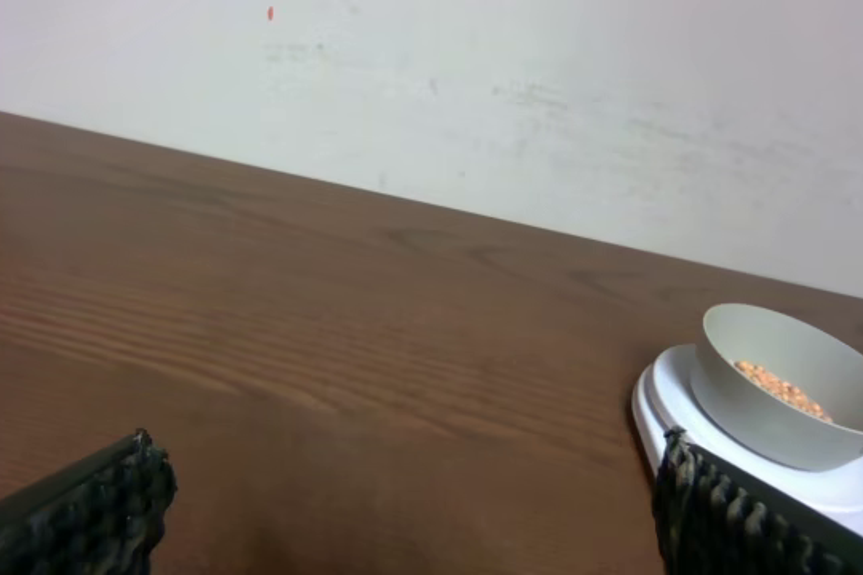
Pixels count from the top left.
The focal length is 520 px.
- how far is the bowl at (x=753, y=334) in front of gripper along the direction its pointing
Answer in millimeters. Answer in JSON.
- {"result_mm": 247}
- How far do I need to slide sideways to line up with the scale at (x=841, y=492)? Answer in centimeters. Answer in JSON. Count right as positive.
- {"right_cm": 24.9}
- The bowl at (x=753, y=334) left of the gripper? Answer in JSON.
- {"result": false}
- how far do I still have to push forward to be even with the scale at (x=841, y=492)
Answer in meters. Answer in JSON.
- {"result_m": 0.148}
